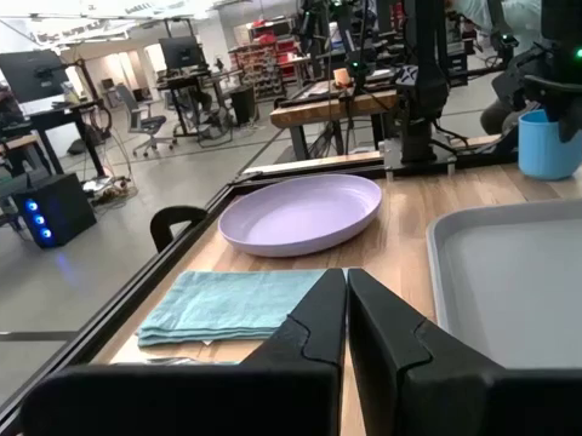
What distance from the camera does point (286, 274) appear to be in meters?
0.491

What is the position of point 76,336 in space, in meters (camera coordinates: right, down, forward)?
(-0.238, 0.132, 0.448)

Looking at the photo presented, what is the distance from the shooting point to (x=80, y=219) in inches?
148.68

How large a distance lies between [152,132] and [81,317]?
3707 mm

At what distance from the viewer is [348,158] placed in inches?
33.81

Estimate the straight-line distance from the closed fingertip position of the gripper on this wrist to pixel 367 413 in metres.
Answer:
0.035

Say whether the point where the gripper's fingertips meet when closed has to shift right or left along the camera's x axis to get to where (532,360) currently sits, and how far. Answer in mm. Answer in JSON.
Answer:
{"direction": "right", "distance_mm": 172}

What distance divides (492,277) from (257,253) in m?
0.296

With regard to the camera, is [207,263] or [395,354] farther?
[207,263]

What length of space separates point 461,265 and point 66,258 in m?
3.496

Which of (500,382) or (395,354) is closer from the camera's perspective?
(500,382)

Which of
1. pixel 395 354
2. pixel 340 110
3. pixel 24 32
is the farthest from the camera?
pixel 24 32

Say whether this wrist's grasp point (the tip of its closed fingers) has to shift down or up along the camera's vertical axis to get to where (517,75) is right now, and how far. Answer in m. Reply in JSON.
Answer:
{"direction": "up", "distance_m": 0.198}

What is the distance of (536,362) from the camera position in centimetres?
29.0

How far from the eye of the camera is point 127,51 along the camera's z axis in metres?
5.233

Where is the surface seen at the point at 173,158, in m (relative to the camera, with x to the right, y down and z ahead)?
(-1.580, -0.815, 5.443)

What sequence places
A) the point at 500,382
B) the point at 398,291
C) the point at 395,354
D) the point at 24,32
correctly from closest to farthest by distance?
the point at 500,382
the point at 395,354
the point at 398,291
the point at 24,32

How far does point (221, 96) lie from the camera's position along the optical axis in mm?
5545

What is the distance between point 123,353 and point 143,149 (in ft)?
18.893

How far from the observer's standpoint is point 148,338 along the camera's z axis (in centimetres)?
43.1

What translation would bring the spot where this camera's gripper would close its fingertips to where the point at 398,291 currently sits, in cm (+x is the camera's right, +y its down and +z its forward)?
(9.9, 5.9, 30.7)

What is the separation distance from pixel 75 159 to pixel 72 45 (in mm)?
1379

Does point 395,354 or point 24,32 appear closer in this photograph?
point 395,354

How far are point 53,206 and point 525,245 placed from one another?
3.930 metres

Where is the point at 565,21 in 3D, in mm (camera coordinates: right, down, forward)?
(306, -219, 416)

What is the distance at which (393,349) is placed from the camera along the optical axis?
6.3 centimetres

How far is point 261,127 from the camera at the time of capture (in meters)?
5.629
